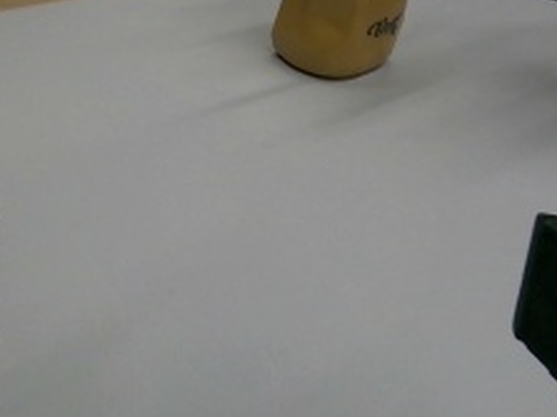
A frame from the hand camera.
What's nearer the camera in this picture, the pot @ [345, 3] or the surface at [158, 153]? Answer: the surface at [158, 153]
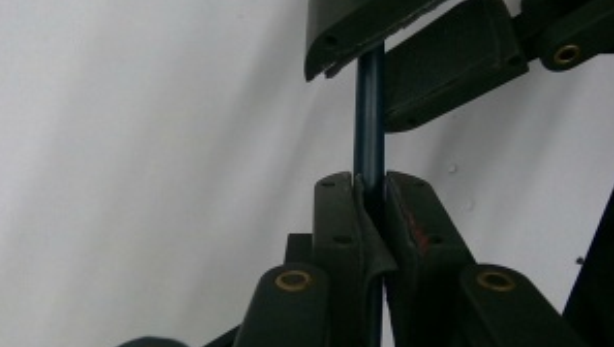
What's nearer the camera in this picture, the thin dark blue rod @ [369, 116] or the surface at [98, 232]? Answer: the thin dark blue rod @ [369, 116]
